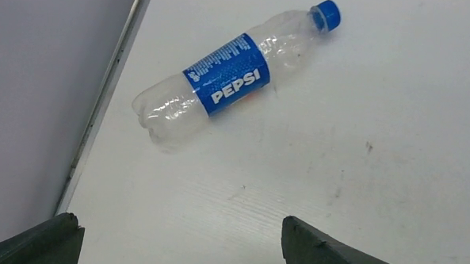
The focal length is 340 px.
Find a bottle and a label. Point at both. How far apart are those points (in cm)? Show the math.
Bottle: at (261, 57), depth ≈ 34.0 cm
Label: at (228, 74), depth ≈ 34.2 cm
Offset in the image plane ≈ 3.6 cm
Depth offset = 34.2 − 34.0 = 0.2 cm
Straight-line distance = √(offset in the image plane² + depth offset²) = √(3.6² + 0.2²) = 3.6 cm
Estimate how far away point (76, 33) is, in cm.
39.7
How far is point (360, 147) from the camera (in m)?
0.35
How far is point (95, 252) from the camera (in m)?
0.40
